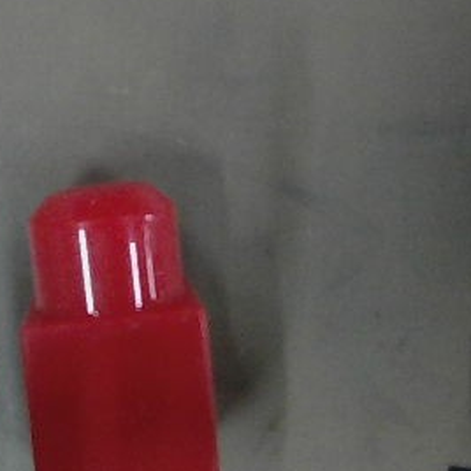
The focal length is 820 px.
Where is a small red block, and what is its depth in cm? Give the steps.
Pixel: (116, 329)
Opposite edges: (26, 367), (207, 347)
Size in pixels = √((207 - 26)² + (367 - 347)²) = 182 px
Physical size ≈ 3.0 cm
Distance = focal length × physical size / size in pixels = 820 × 3.0 / 182 = 13.5 cm
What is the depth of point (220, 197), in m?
0.162
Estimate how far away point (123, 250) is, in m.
0.139
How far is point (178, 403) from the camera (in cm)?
13.6
